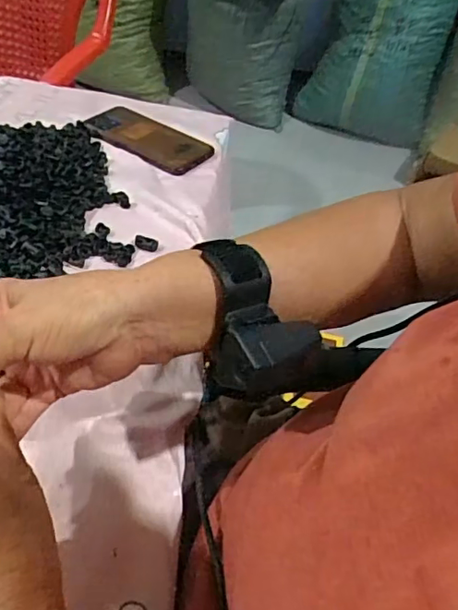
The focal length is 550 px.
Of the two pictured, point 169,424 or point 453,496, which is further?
point 169,424

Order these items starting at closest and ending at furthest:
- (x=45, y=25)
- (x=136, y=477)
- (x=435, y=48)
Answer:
(x=136, y=477) < (x=45, y=25) < (x=435, y=48)

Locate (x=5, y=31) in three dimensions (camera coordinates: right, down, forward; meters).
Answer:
(-0.451, -0.550, 1.083)

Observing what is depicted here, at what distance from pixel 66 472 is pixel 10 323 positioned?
0.446 feet

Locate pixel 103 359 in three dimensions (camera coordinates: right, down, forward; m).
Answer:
(-0.069, 0.030, 0.304)

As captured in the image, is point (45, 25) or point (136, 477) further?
point (45, 25)

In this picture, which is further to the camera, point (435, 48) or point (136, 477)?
point (435, 48)

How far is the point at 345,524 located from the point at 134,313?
0.483 feet

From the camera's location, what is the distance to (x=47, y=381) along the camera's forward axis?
1.052ft

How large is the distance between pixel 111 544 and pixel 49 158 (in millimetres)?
405

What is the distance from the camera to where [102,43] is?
0.944 m

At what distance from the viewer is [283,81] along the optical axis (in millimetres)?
1855

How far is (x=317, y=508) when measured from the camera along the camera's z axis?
274 mm

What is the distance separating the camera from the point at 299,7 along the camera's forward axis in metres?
1.668

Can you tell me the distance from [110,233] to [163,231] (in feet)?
0.177

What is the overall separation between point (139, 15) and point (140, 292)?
172.8 cm

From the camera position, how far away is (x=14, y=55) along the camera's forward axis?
114.7cm

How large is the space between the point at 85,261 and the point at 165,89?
1562 millimetres

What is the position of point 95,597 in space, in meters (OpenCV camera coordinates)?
(-0.078, 0.171, 0.324)

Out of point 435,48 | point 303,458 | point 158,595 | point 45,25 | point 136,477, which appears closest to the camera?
point 303,458

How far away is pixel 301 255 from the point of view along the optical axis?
0.355m

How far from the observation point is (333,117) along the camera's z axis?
76.65 inches

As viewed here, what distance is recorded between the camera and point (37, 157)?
22.51 inches
